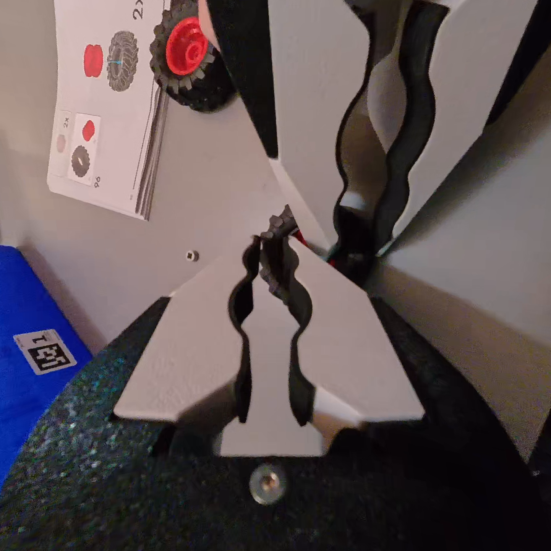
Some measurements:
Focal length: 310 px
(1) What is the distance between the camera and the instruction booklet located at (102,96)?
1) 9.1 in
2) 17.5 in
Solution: 1) 9.1 in
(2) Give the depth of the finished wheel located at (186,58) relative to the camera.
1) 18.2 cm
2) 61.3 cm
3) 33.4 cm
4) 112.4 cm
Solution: 1) 18.2 cm
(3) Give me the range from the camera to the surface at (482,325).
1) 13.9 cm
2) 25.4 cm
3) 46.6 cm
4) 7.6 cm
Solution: 1) 13.9 cm
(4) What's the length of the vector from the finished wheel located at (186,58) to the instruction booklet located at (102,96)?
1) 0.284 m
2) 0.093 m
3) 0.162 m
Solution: 2) 0.093 m
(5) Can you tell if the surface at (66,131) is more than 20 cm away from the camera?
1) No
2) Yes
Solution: 2) Yes
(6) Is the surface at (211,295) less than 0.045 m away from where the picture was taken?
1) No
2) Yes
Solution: 1) No
